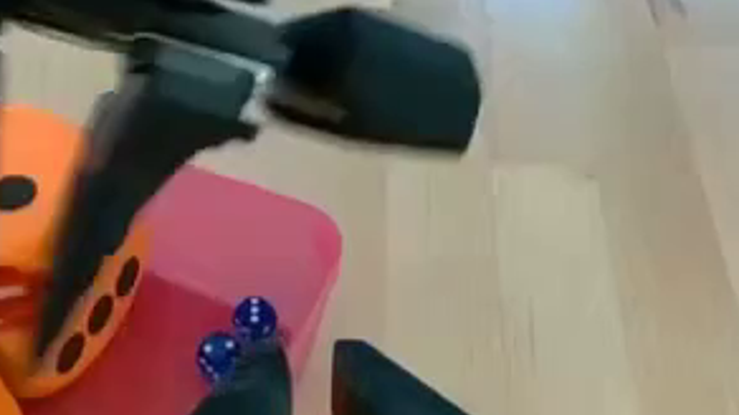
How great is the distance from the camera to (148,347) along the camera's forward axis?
1.018 ft

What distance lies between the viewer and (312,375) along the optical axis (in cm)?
32.3

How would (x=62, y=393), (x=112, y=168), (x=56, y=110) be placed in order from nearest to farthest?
(x=112, y=168)
(x=62, y=393)
(x=56, y=110)

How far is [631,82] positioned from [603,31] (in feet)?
0.135

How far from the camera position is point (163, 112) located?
18.9 centimetres

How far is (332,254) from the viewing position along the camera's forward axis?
0.343m

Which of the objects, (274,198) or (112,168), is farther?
(274,198)

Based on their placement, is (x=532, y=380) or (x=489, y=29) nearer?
(x=532, y=380)

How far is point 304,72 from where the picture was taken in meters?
0.211

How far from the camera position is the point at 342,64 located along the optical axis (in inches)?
8.15

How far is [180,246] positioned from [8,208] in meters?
0.100

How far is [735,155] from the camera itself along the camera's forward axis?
419 millimetres

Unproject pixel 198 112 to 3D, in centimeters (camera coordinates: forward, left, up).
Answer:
(19.3, 4.1, 2.3)

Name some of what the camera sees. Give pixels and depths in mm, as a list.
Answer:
- translucent red tray [279, 239]: 346 mm

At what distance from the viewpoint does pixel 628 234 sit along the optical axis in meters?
0.381

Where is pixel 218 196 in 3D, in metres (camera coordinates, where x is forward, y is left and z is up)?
(0.354, 0.067, 0.005)

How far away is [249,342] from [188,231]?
6.2 centimetres

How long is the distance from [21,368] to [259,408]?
0.646 ft
